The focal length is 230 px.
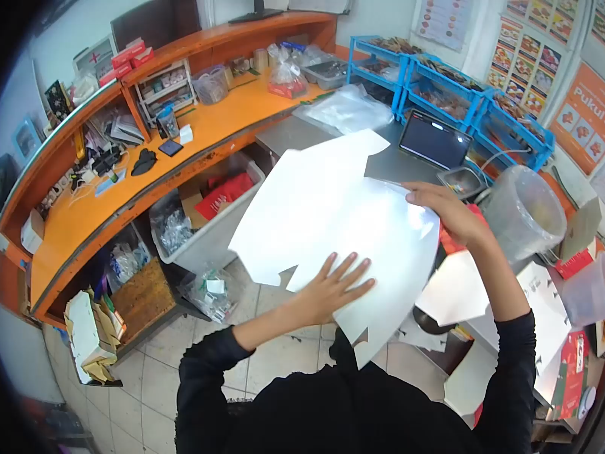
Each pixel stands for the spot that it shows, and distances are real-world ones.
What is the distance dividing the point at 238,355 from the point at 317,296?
166 mm

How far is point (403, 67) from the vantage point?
656 mm

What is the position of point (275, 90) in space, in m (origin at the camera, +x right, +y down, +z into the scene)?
(-0.152, -0.661, 0.989)

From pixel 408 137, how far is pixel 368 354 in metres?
0.746

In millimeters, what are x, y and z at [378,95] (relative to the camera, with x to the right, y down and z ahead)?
(331, -607, 902)

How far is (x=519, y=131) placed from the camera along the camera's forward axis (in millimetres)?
451

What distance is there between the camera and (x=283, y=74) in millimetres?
904

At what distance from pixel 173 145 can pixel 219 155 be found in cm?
25.4

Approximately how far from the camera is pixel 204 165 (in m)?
0.884

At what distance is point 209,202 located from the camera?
3.765ft

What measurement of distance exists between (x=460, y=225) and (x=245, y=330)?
0.328 meters

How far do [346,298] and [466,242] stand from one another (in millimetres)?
195

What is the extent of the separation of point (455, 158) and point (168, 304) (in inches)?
52.98

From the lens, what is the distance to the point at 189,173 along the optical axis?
33.77 inches

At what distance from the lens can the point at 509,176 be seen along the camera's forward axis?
0.419 metres

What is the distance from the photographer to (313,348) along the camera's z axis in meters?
1.179

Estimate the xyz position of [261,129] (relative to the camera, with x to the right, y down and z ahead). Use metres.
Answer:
(-0.187, -0.416, 0.933)

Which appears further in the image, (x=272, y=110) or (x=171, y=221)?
(x=171, y=221)

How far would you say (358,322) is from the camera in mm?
328
